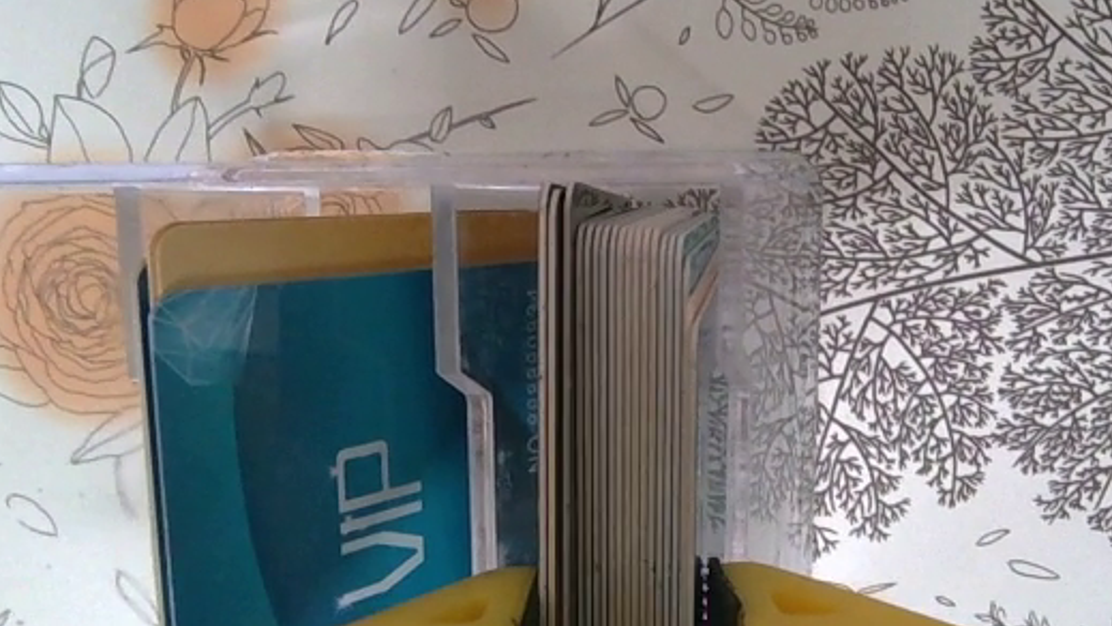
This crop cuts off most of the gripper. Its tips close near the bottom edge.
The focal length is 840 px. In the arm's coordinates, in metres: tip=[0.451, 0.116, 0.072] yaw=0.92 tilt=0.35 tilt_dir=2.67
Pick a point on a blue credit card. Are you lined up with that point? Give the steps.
Blue credit card: pixel (309, 451)
Where the gripper would land: (629, 603)
Offset right in the image ≈ -0.036 m
Offset up in the image ≈ 0.017 m
Image right, in the arm's axes = (cos(yaw), sin(yaw)) = (cos(0.92), sin(0.92)) = (0.606, 0.796)
Image up, in the arm's axes = (-sin(yaw), cos(yaw)) = (-0.796, 0.606)
Move = offset right × image right + offset up × image up = -0.036 × (0.606, 0.796) + 0.017 × (-0.796, 0.606) = (-0.035, -0.018) m
Goal = tip + move = (0.451, 0.116) + (-0.035, -0.018) = (0.416, 0.098) m
Length of the move = √((-0.035)² + (-0.018)²) = 0.039 m
Lined up (within 0.02 m)? 0.039 ≥ 0.02, so no
